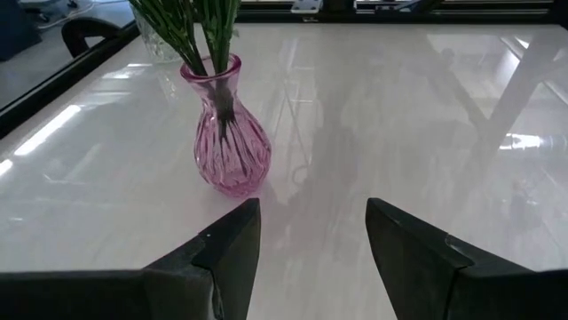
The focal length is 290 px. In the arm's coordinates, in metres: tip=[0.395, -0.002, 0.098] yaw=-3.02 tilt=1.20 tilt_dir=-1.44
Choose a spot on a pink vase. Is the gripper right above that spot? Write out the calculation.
Pink vase: pixel (232, 148)
Going straight down, the gripper lands at: (309, 317)
Gap right in the picture: about -0.051 m
Gap up in the picture: about 0.091 m
Picture right, in the arm's axes = (cos(yaw), sin(yaw)) = (cos(-3.02), sin(-3.02)) = (-0.993, -0.121)
Picture up, in the arm's axes = (-sin(yaw), cos(yaw)) = (0.121, -0.993)
Move = gap right * picture right + gap up * picture up = -0.051 * (-0.993, -0.121) + 0.091 * (0.121, -0.993) = (0.062, -0.084) m
New position = tip + move = (0.395, -0.002) + (0.062, -0.084) = (0.457, -0.086) m
Distance to move = sqrt(0.062^2 + (-0.084)^2) = 0.104 m
Lined up (within 0.02 m)? 0.104 >= 0.02, so no
